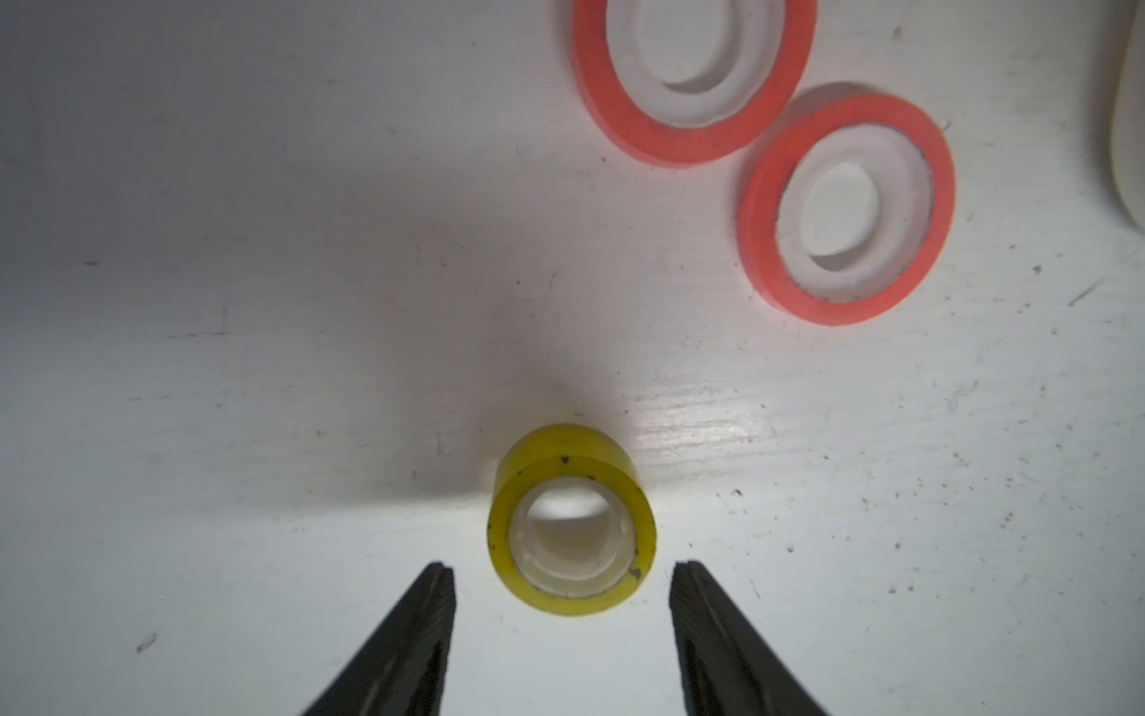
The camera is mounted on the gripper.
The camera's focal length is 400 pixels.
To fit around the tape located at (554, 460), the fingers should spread 4.2 cm.
